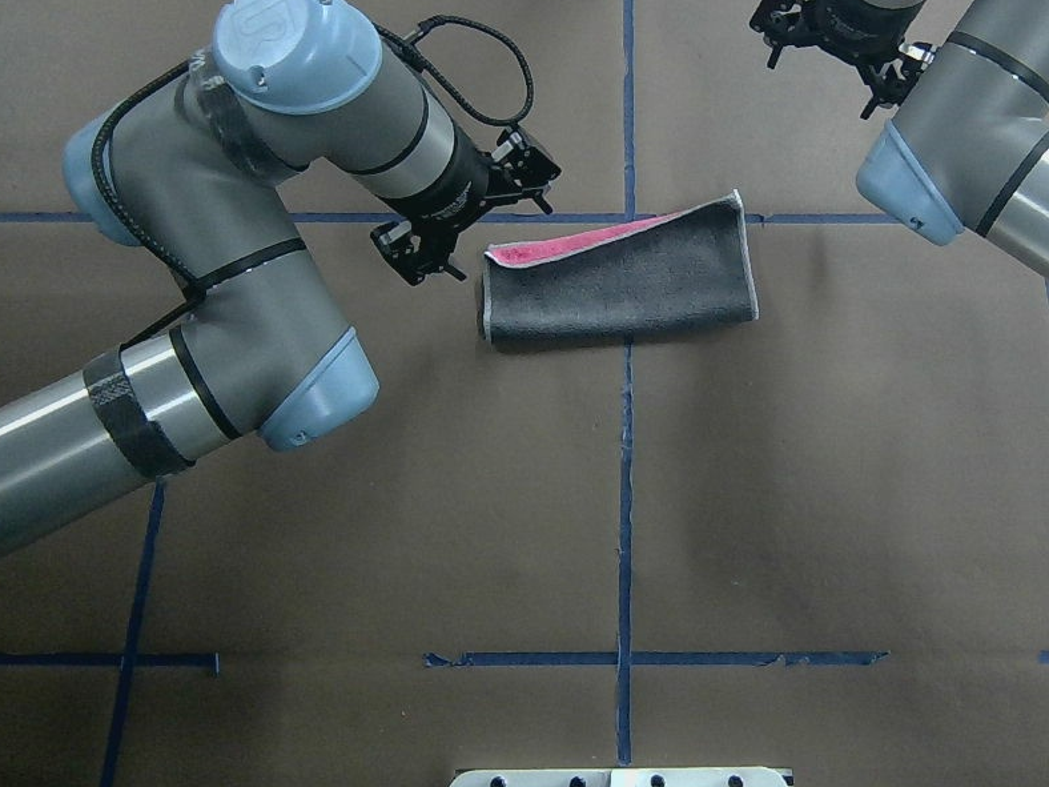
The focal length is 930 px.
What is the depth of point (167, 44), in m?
0.969
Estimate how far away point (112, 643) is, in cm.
75.6
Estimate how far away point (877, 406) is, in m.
0.831
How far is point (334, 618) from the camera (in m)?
0.763
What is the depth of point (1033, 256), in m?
0.548
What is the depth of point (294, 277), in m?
0.545
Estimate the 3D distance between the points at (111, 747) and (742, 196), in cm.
70.5
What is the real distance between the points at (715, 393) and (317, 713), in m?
0.418
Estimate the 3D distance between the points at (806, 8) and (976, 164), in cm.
24.2
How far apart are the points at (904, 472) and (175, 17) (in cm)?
86.6
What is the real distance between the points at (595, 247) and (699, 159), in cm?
14.6
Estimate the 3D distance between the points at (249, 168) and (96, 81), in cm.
54.9
